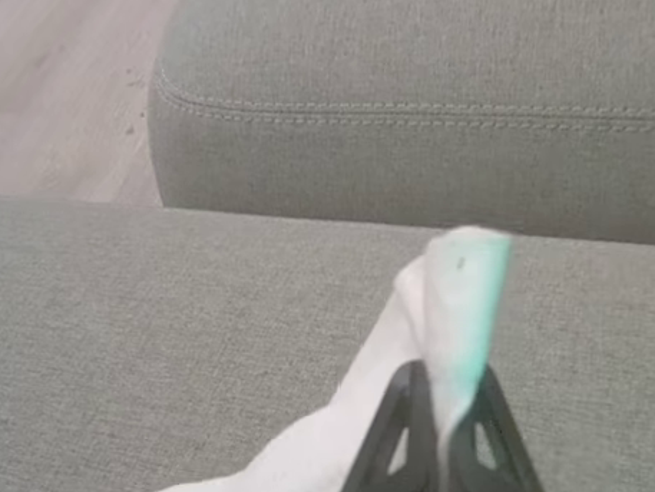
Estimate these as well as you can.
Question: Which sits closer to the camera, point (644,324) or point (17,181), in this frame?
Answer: point (644,324)

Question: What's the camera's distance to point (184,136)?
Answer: 45.0 cm

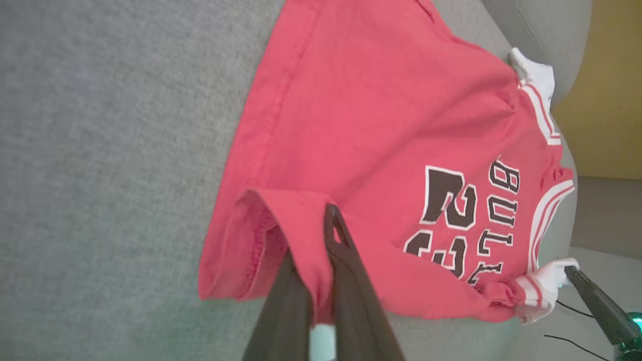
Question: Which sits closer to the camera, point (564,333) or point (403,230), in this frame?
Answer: point (403,230)

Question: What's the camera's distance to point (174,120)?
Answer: 10.1 cm

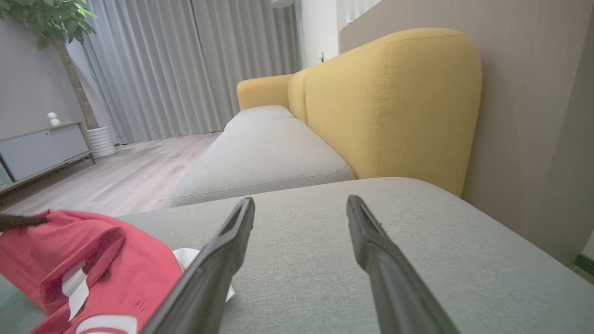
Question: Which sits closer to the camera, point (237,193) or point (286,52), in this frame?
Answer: point (237,193)

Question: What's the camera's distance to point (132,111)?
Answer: 342.7 cm

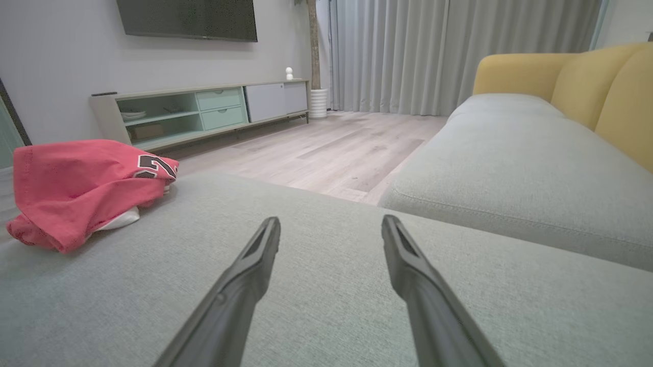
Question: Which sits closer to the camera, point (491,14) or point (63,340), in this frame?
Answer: point (63,340)

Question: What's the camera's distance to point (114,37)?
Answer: 163.1 cm

